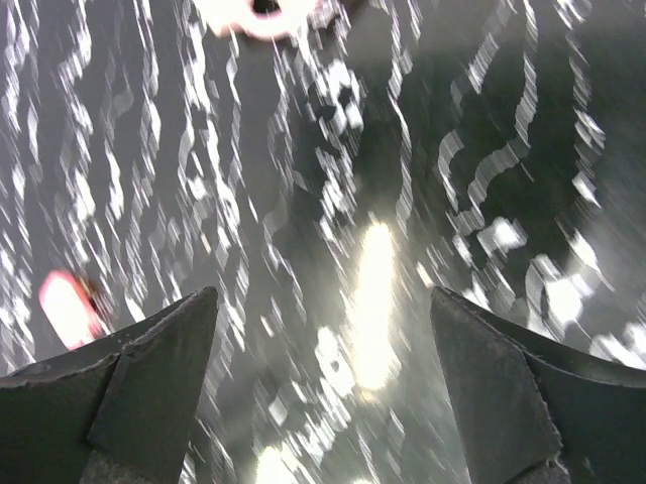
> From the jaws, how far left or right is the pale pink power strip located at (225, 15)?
I'd say 6.8cm left.
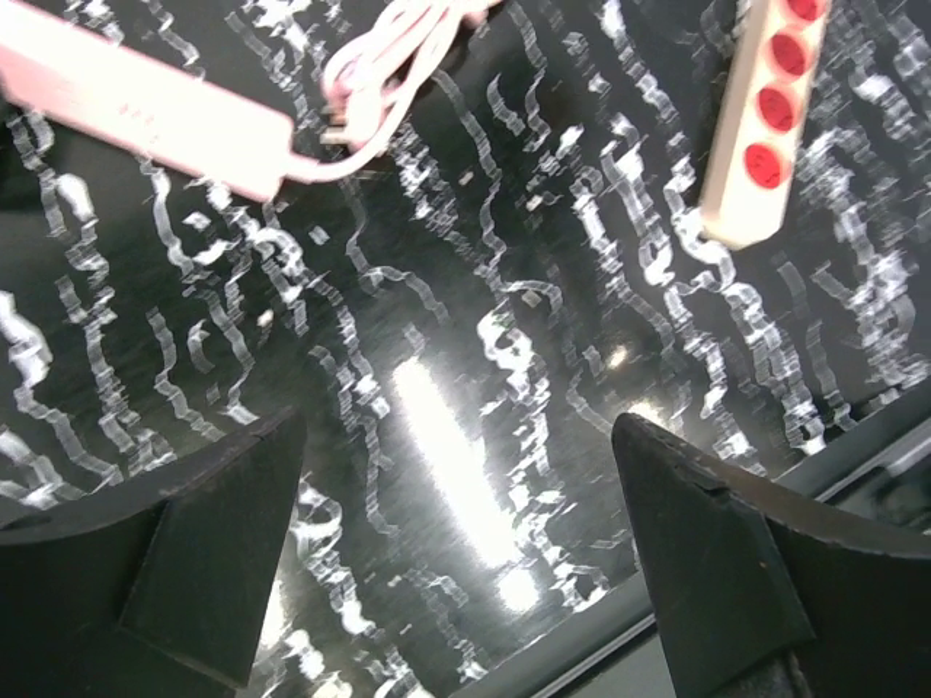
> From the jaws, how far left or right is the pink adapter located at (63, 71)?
I'd say 19.9cm left.
